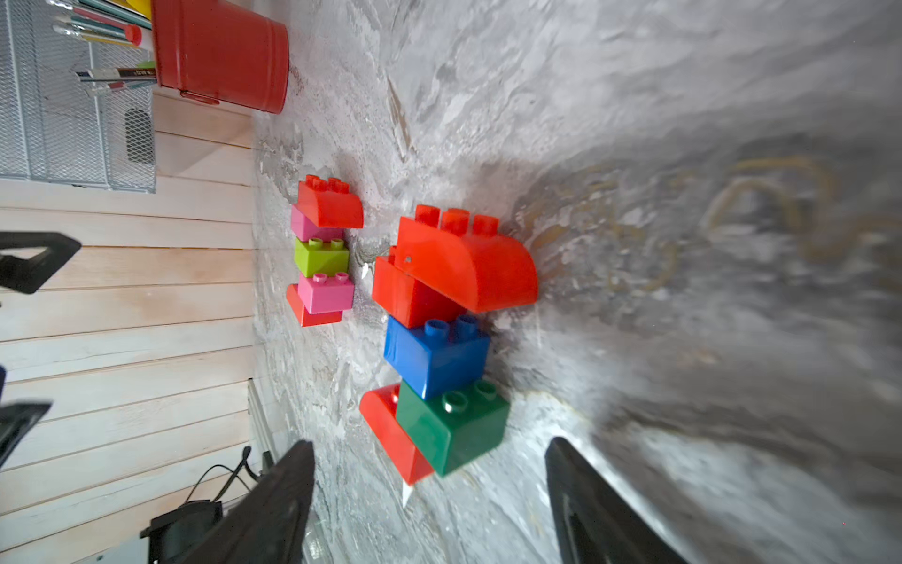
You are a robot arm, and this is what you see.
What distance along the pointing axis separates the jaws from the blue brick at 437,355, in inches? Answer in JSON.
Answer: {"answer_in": 1.1}
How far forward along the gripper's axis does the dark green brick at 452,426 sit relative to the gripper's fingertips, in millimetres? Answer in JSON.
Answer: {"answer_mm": 14}
